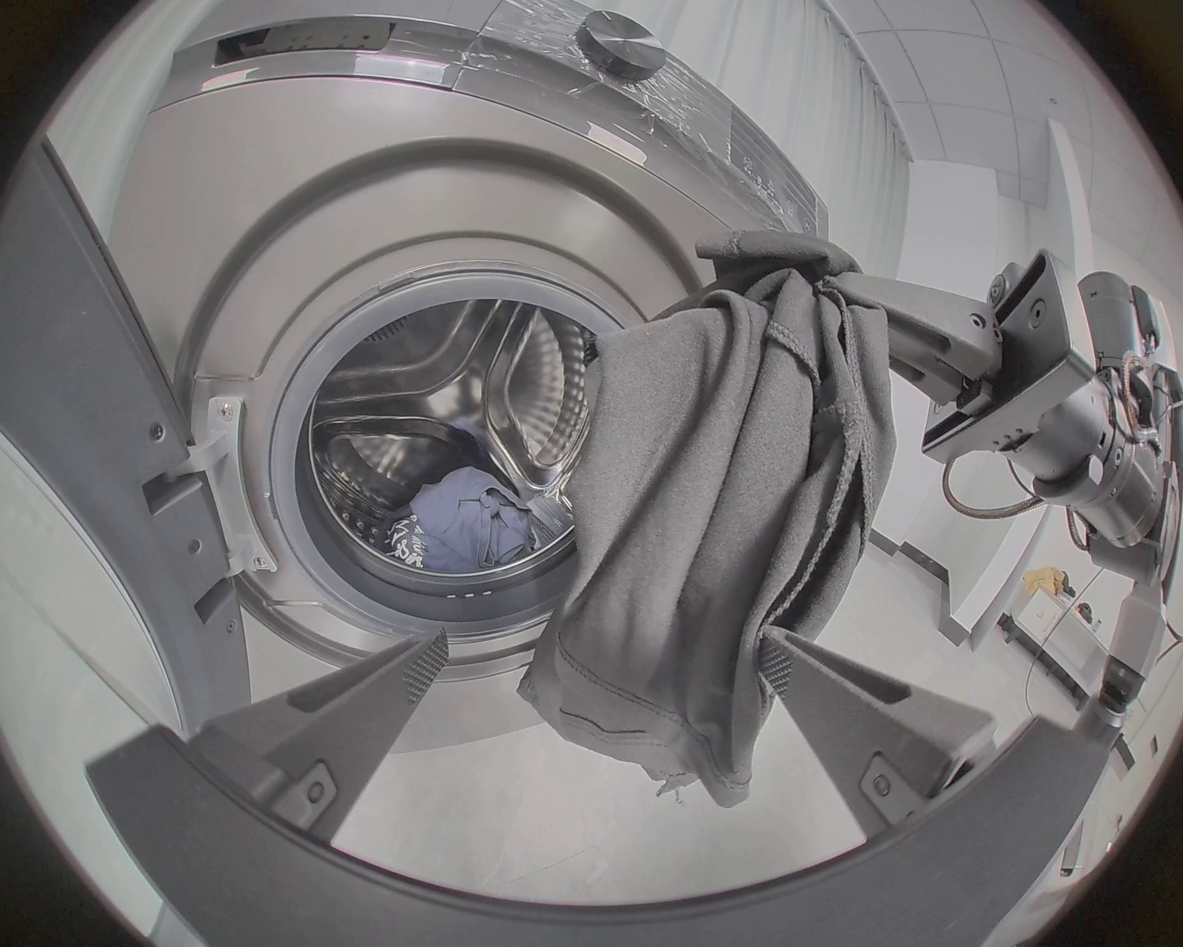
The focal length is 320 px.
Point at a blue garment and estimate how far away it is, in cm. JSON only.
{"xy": [469, 524], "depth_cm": 39.0}
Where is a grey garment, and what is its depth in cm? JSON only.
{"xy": [713, 493], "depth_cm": 10.4}
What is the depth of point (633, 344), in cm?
10.8
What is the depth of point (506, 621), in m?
0.30
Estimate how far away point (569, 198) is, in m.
0.16
